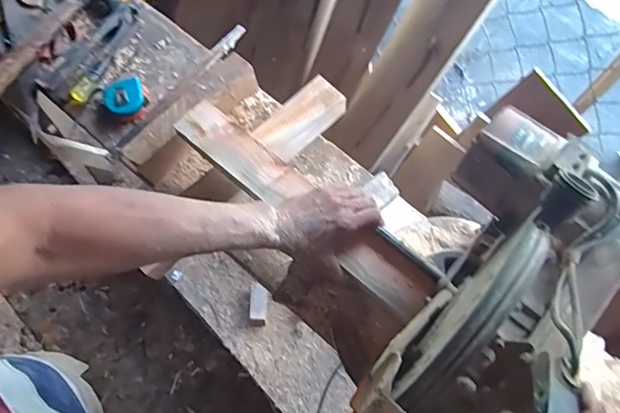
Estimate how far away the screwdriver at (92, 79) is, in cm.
83.8
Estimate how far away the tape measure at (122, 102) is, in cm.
81.0
